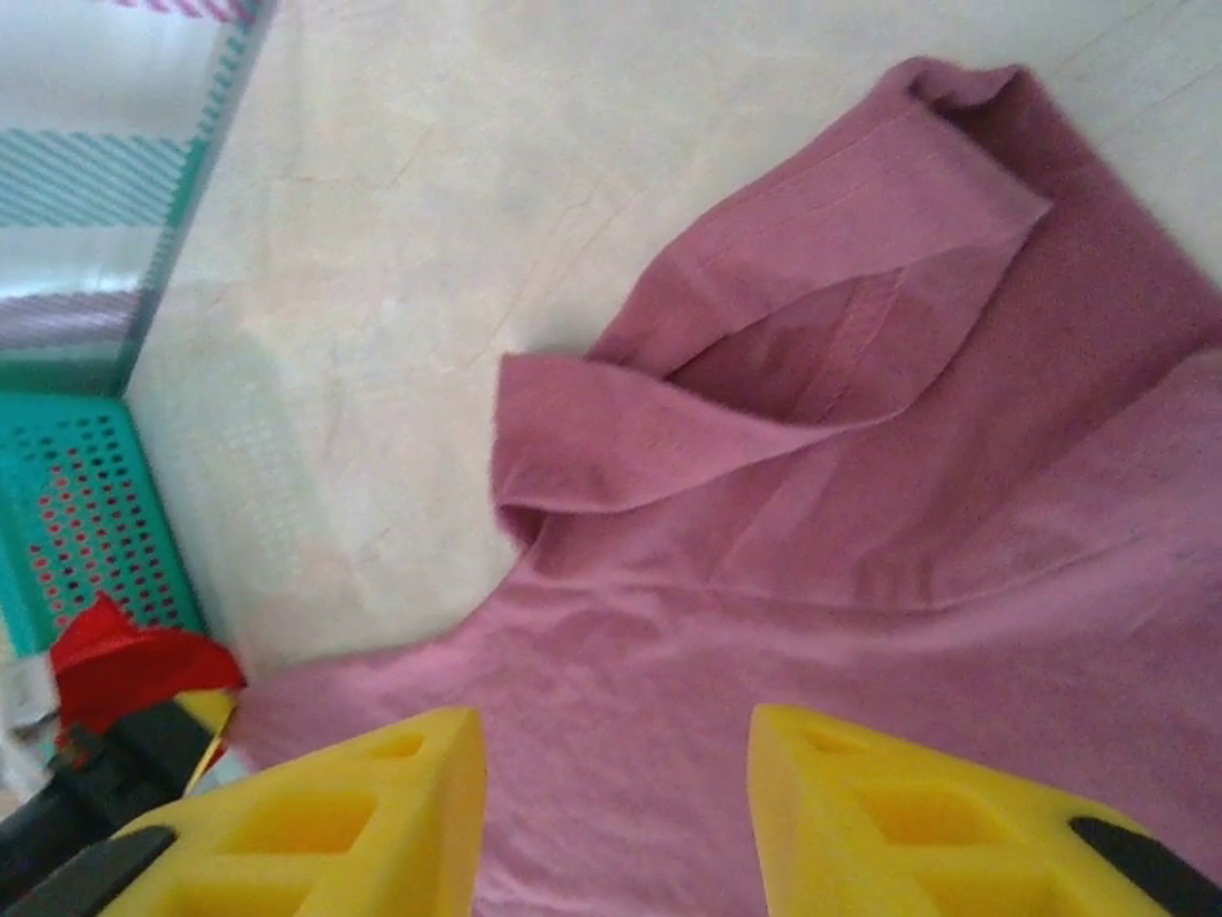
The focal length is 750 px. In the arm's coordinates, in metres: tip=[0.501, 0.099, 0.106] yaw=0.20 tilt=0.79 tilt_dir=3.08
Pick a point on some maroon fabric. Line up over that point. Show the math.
Maroon fabric: at (881, 459)
Where the gripper would land: (911, 546)
Offset right in the image ≈ -0.008 m
Offset up in the image ≈ 0.018 m
Image right, in the arm's axes = (cos(yaw), sin(yaw)) = (cos(0.20), sin(0.20)) = (0.980, 0.199)
Image up, in the arm's axes = (-sin(yaw), cos(yaw)) = (-0.199, 0.980)
Move = offset right × image right + offset up × image up = -0.008 × (0.980, 0.199) + 0.018 × (-0.199, 0.980) = (-0.011, 0.016) m
New position = tip + move = (0.501, 0.099) + (-0.011, 0.016) = (0.490, 0.115) m
Length of the move = √((-0.011)² + 0.016²) = 0.019 m
Lined up already (within 0.02 m)? 0.019 < 0.02, so yes
